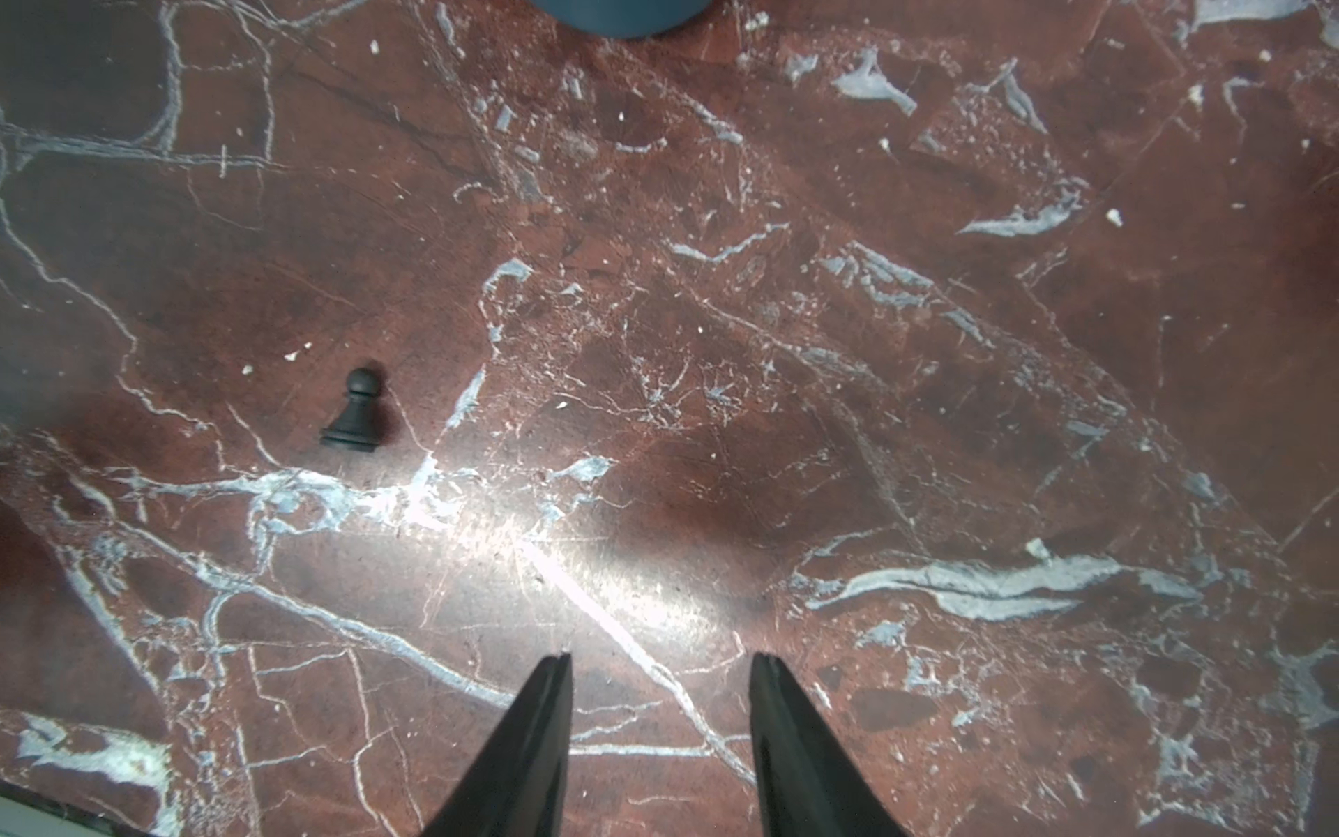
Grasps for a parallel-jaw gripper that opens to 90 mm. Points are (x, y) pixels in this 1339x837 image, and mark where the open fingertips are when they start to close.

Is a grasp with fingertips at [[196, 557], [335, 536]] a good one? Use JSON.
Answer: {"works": false, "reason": "misses"}

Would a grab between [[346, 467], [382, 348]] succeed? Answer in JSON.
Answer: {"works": true}

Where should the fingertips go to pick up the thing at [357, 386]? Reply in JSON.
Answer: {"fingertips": [[308, 418], [423, 427]]}

